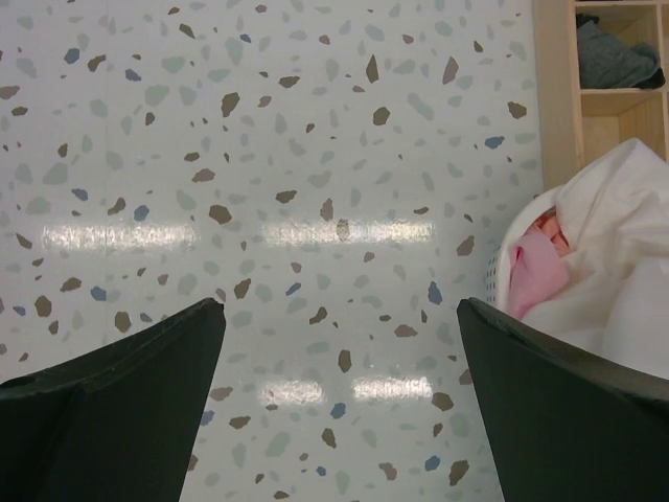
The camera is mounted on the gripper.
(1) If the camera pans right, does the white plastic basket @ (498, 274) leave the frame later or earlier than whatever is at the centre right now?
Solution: later
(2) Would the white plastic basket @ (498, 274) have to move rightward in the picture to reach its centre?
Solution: no
